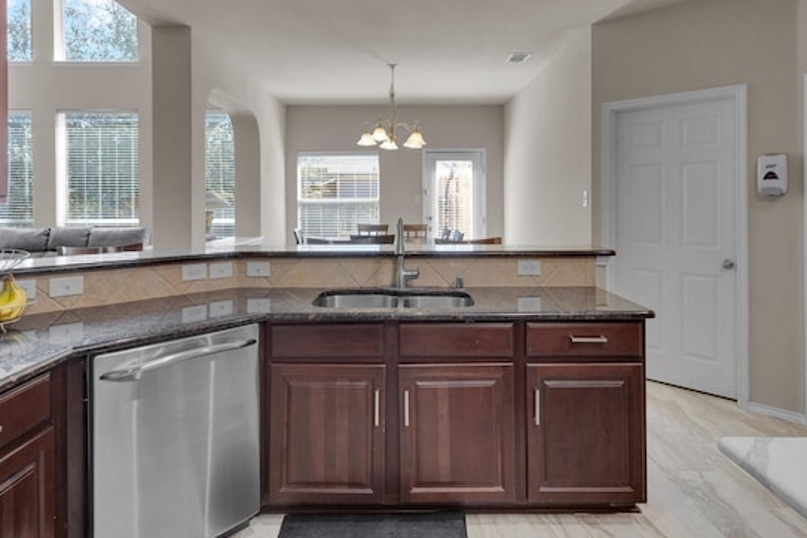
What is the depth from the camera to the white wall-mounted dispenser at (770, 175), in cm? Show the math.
Opposite edges: (772, 153), (772, 196)
Physical size across the line of sight: about 25.3 cm
Size in pixels = 196 - 153 = 43 px
Focal length: about 550 px
Distance = focal length * physical size / size in pixels = 550 * 25.3 / 43 = 323.6 cm
